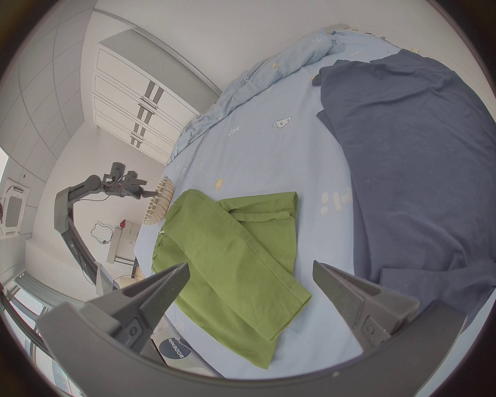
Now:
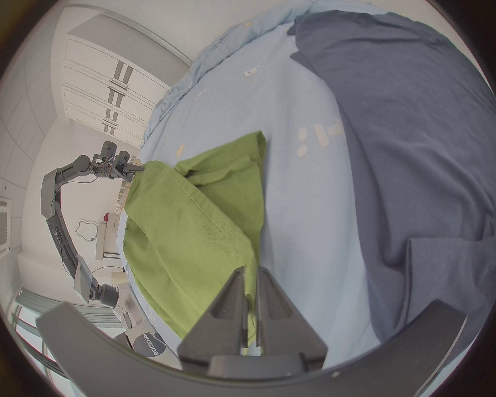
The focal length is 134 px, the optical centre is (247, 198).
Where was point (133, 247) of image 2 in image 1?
[168, 262]
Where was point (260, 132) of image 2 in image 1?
[295, 193]
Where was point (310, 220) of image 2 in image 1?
[325, 256]
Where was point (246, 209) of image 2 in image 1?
[284, 246]
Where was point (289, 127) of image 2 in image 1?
[315, 190]
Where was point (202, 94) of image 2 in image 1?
[236, 132]
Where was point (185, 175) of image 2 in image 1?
[229, 211]
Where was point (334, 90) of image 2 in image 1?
[350, 163]
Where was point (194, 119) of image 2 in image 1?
[231, 157]
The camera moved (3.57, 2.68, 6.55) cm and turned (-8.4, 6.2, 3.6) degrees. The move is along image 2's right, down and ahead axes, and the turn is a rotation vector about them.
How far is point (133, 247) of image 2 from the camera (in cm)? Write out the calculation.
Same point in image 1: (168, 262)
Lens distortion: too large to triangulate
Depth ≈ 24.9 cm
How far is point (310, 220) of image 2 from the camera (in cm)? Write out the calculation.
Same point in image 1: (325, 256)
Lens distortion: too large to triangulate
Depth ≈ 9.2 cm
